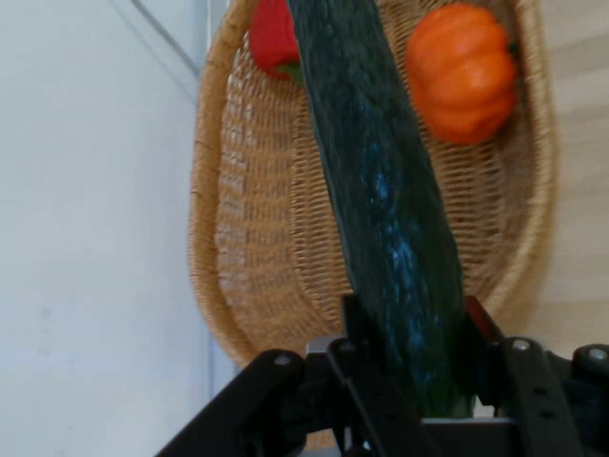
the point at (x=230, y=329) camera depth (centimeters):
44
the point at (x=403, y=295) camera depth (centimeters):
15
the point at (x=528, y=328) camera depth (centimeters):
36
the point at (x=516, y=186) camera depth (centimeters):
37
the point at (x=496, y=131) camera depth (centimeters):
37
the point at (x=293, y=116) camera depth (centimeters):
52
